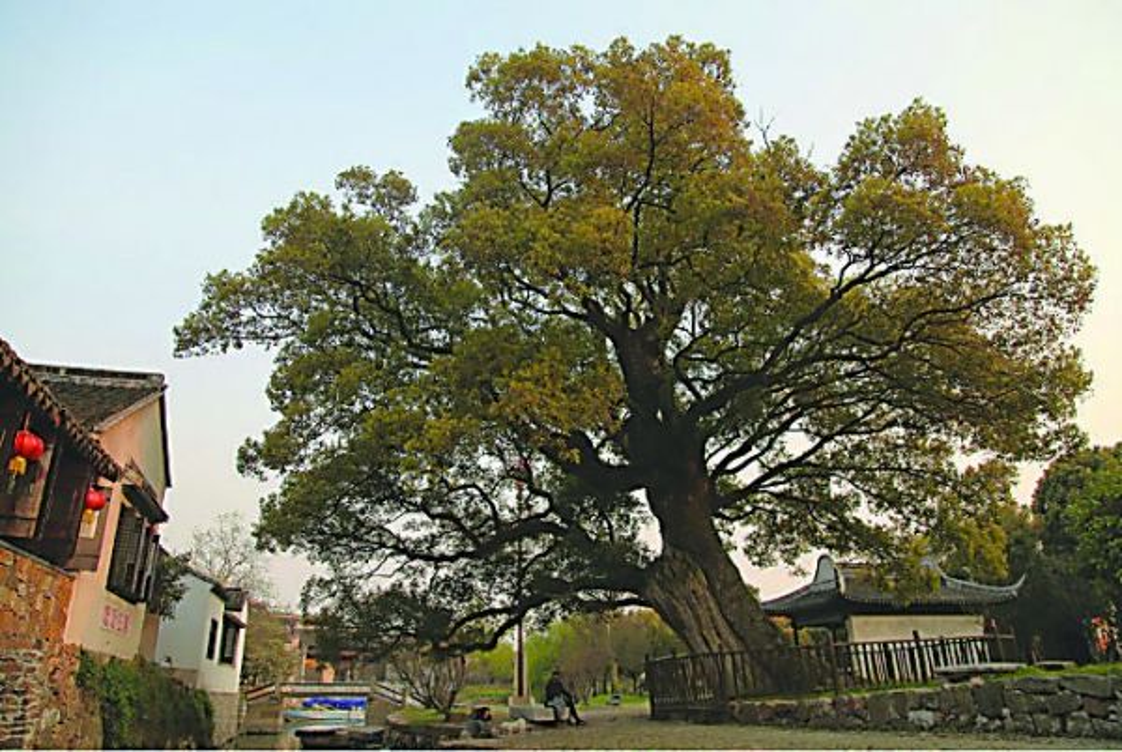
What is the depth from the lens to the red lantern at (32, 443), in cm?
609.0
